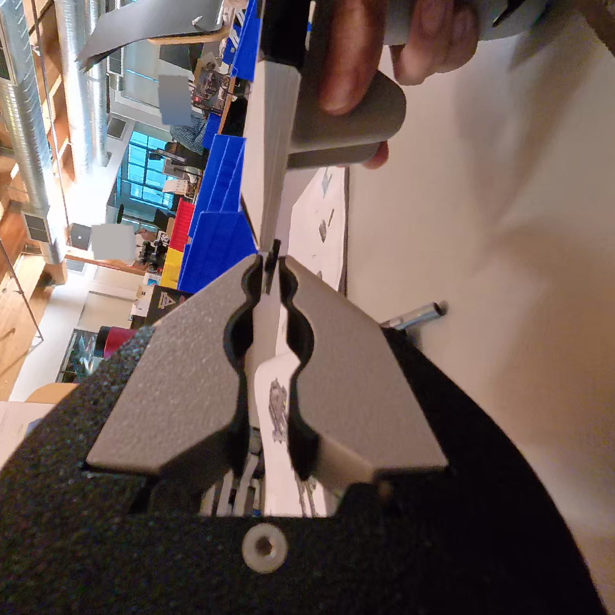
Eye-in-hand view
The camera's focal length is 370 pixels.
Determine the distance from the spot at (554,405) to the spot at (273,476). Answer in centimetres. 24.1 cm
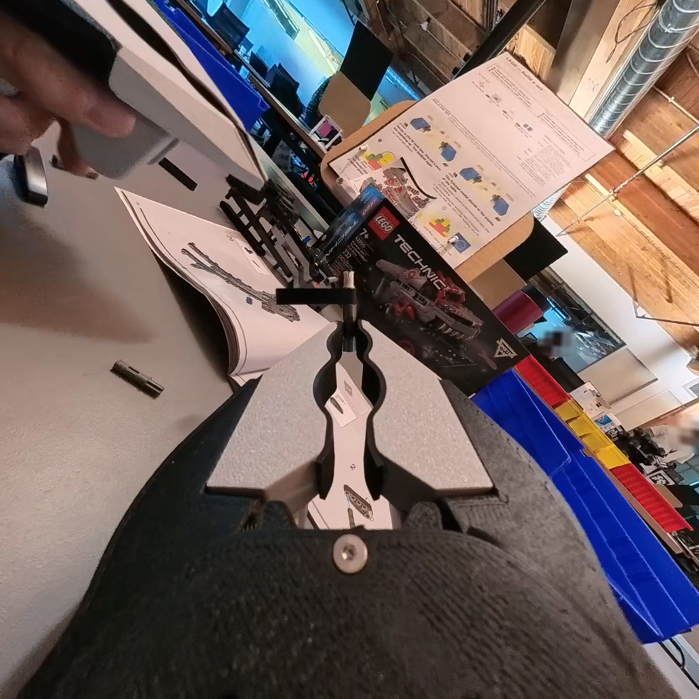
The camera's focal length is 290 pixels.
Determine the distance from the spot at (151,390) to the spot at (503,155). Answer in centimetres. 62.8 cm
